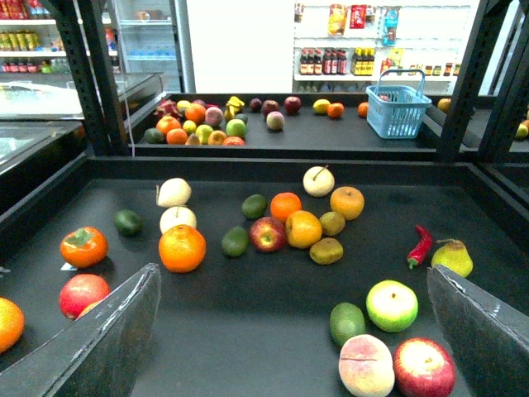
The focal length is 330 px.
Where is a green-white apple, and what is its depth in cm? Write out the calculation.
Location: (392, 304)
Edges: (374, 323), (409, 288)
Size in the image = √((409 − 374)² + (323 − 288)²) = 49 px
Actual size ≈ 8.6 cm
Depth = focal length × actual size ÷ size in the image = 330 × 8.6 ÷ 49 = 57.9 cm
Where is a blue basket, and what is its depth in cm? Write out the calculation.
Location: (398, 109)
Edges: (369, 104), (431, 104)
Size in the image = 431 − 369 = 62 px
Actual size ≈ 27.0 cm
Depth = focal length × actual size ÷ size in the image = 330 × 27.0 ÷ 62 = 143.7 cm
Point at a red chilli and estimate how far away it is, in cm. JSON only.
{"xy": [419, 246], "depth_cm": 72.9}
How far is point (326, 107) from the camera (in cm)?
175.5
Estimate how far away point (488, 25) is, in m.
0.842
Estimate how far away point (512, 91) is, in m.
0.921
